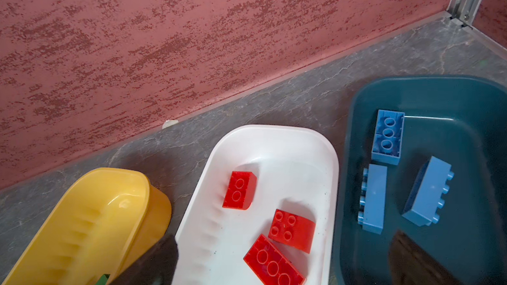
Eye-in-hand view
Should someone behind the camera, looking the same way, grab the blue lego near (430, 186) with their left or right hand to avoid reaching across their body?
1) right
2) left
1
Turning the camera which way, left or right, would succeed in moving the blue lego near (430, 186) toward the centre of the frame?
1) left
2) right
2
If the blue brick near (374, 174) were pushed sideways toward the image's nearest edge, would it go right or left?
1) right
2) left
1
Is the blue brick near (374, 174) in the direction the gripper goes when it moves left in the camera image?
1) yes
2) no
2
